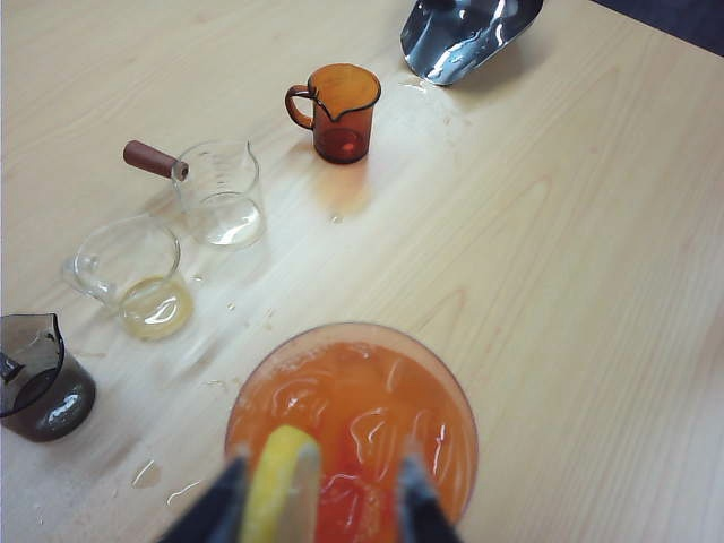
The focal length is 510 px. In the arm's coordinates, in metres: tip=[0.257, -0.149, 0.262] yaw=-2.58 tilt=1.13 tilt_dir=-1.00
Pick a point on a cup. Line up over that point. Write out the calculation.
Cup: pixel (345, 91)
Going straight down, the gripper lands at: (336, 530)
Offset right in the image ≈ -0.020 m
Offset up in the image ≈ 0.344 m
Image right, in the arm's axes = (cos(yaw), sin(yaw)) = (cos(-2.58), sin(-2.58)) = (-0.846, -0.533)
Image up, in the arm's axes = (-sin(yaw), cos(yaw)) = (0.533, -0.846)
Move = offset right * image right + offset up * image up = -0.020 * (-0.846, -0.533) + 0.344 * (0.533, -0.846) = (0.200, -0.280) m
New position = tip + move = (0.257, -0.149) + (0.200, -0.280) = (0.457, -0.429) m
Distance to move = sqrt(0.200^2 + (-0.280)^2) = 0.344 m
Lined up before moving (within 0.02 m)? 0.344 >= 0.02, so no
